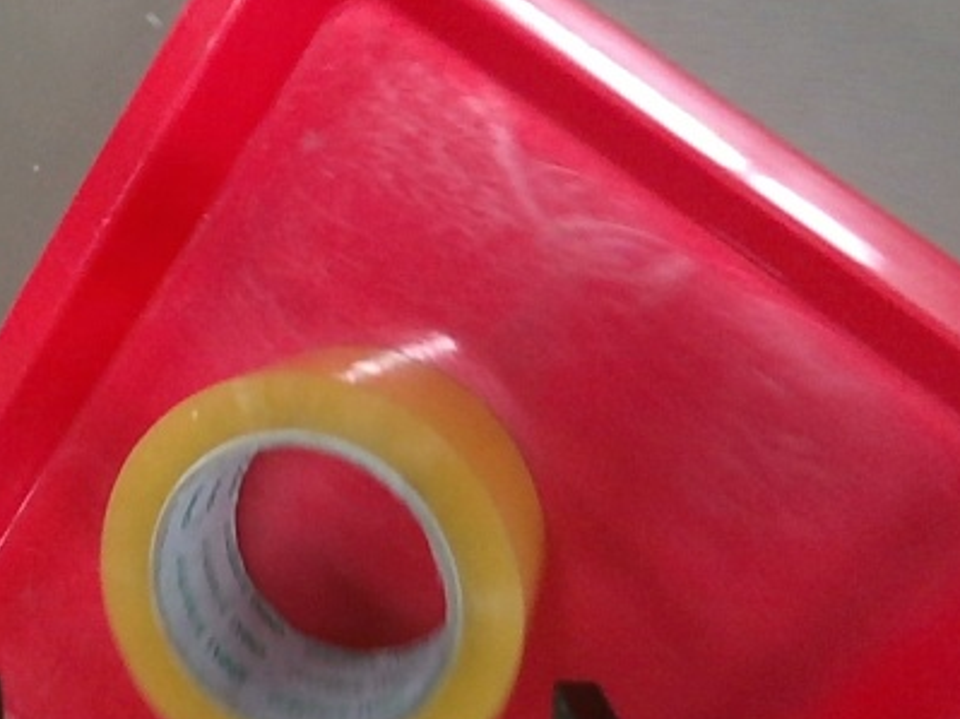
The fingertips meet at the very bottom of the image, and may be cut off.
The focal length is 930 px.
In this image, is the tray at x=730, y=405 less than 22 centimetres from the tips of the fingers? Return a boolean. -> True
By how much, and which way, is the tape at x=323, y=607 off to the side of the gripper? -> Right 0.5 centimetres.
how much further does the gripper need to advance to be level with the tape at x=323, y=607 -> 12.0 centimetres.
